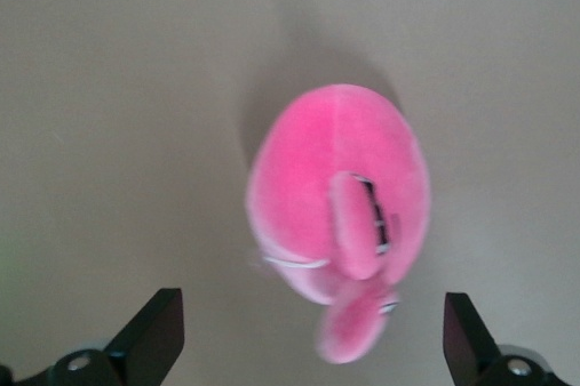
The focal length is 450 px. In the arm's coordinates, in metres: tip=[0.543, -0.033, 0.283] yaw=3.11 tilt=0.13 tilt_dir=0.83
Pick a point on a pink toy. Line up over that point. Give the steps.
Pink toy: at (340, 184)
Spot straight below the gripper: (336, 237)
Error right in the picture ~ 0.002 m
Error up in the picture ~ 0.028 m
Picture right, in the arm's axes = (cos(yaw), sin(yaw)) = (cos(3.11), sin(3.11)) = (-1.000, 0.032)
Picture up, in the arm's axes = (-sin(yaw), cos(yaw)) = (-0.032, -1.000)
Move = error right * picture right + error up * picture up = 0.002 * (-1.000, 0.032) + 0.028 * (-0.032, -1.000) = (-0.003, -0.028) m
Target = tip + move = (0.543, -0.033) + (-0.003, -0.028) = (0.540, -0.061) m
Distance to move = sqrt((-0.003)**2 + (-0.028)**2) = 0.028 m
Lined up to begin with (within 0.02 m)? 0.028 >= 0.02, so no
